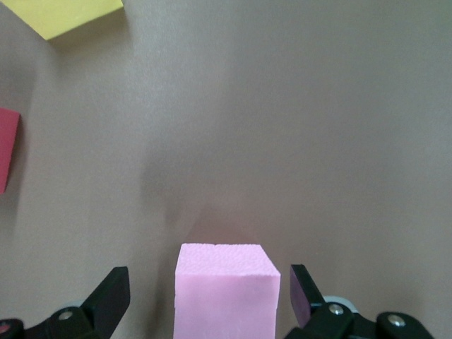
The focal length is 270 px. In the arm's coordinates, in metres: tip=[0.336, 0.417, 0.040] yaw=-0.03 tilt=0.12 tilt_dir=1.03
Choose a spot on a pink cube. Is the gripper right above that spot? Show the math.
Pink cube: at (226, 289)
Where the gripper would land: (209, 270)
Gap right in the picture ≈ 0.009 m
Gap up in the picture ≈ -0.004 m
Picture right, in the arm's axes = (cos(yaw), sin(yaw)) = (cos(-0.03), sin(-0.03)) = (1.000, -0.030)
Picture up, in the arm's axes = (-sin(yaw), cos(yaw)) = (0.030, 1.000)
Move = gap right × picture right + gap up × picture up = 0.009 × (1.000, -0.030) + (-0.004) × (0.030, 1.000) = (0.009, -0.004) m
Goal = tip + move = (0.336, 0.417) + (0.009, -0.004) = (0.345, 0.413) m
Distance to move = √(0.009² + (-0.004)²) = 0.010 m
Lined up (within 0.02 m)? 0.010 < 0.02, so yes
